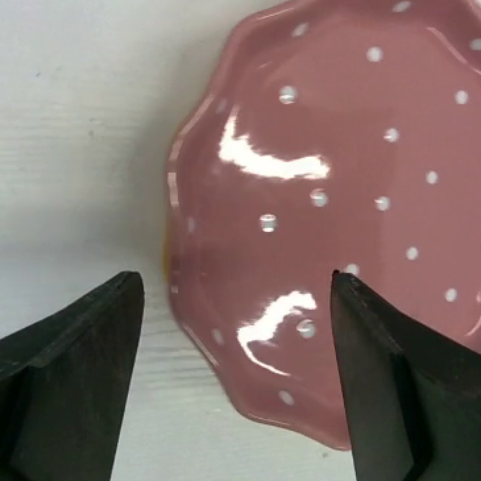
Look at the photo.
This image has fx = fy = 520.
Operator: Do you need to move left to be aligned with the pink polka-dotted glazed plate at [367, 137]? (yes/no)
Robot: No
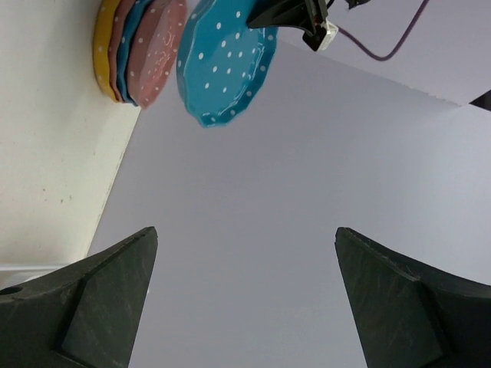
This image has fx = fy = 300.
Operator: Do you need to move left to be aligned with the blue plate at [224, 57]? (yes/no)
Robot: Yes
